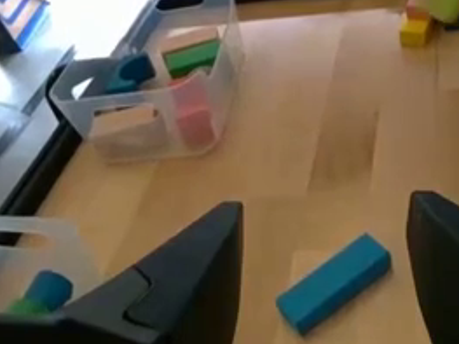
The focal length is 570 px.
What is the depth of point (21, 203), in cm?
48.8
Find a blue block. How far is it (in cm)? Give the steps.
Location: (334, 283)
Endpoints: (284, 320), (382, 247)
Size in pixels = √((382 − 284)² + (320 − 247)²) = 122 px
True size ≈ 7.8 cm
Depth = focal length × true size / size in pixels = 570 × 7.8 / 122 = 36.4 cm
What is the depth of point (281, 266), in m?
0.390
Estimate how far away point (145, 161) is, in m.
0.512
